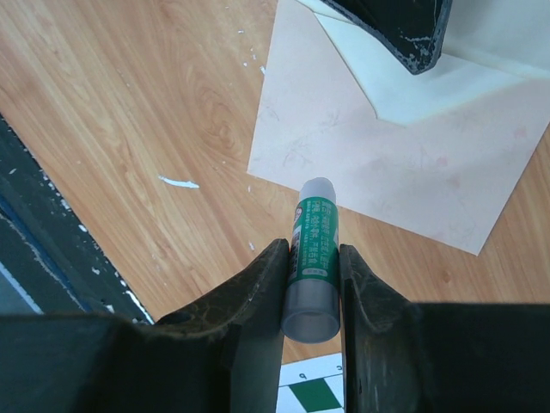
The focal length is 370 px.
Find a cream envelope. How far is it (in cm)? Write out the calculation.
Position in the image: (424, 171)
Edges: (271, 41), (540, 137)
Apparent span = √((540 - 271)² + (137 - 41)²) = 286 px
Real span ≈ 16.2 cm
Depth = focal length · real span / apparent span = 370 · 16.2 / 286 = 21.0 cm
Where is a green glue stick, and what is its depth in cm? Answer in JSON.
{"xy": [309, 318], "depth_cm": 11.7}
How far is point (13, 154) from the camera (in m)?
0.30
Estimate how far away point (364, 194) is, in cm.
24.0
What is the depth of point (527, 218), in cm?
22.2
